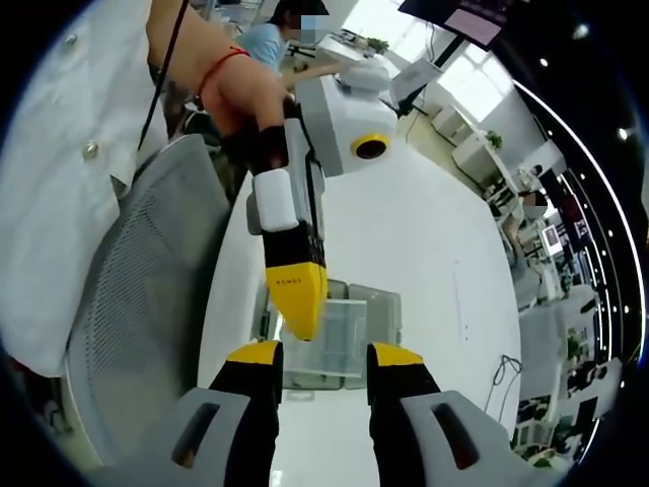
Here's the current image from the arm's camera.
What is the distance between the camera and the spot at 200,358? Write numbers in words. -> Two hundred twenty-six millimetres
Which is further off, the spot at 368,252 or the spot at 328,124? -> The spot at 368,252
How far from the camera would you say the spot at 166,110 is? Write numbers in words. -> Five hundred ninety-four millimetres
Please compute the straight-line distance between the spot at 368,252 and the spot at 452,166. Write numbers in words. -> Three thousand six hundred nine millimetres
